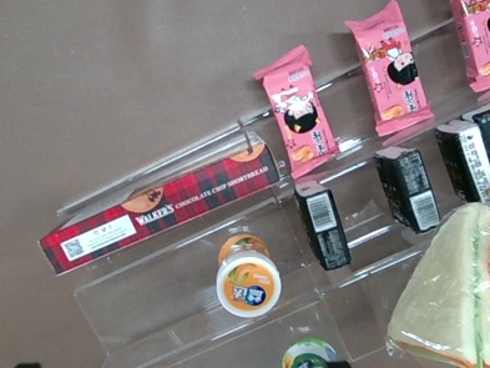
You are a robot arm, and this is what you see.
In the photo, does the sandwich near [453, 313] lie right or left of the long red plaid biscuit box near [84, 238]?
right
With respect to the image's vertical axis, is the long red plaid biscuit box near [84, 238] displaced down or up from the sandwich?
up
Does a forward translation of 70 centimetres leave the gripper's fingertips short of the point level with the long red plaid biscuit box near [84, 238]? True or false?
False.
